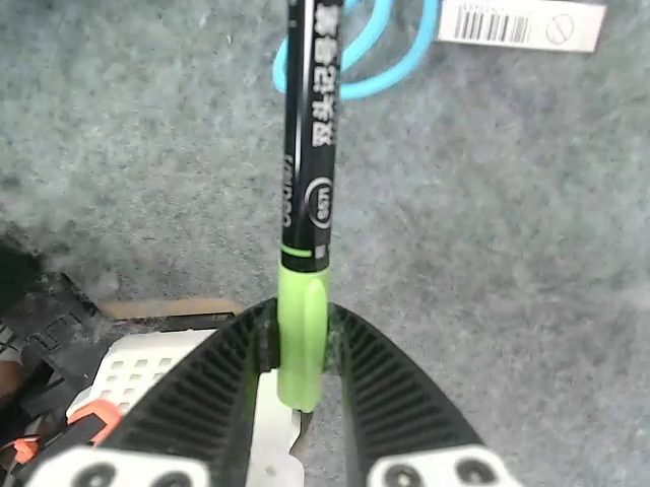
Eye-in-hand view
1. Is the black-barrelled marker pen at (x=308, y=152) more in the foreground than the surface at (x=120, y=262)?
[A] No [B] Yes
B
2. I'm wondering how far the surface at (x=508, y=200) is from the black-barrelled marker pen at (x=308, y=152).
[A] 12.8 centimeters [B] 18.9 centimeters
A
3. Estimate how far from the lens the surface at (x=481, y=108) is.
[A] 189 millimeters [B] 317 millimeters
A
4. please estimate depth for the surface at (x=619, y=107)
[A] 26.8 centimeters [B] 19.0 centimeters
B
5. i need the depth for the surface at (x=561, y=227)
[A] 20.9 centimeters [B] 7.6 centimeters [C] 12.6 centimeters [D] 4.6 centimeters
A
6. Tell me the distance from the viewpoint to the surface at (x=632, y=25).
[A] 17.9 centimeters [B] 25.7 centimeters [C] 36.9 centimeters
A
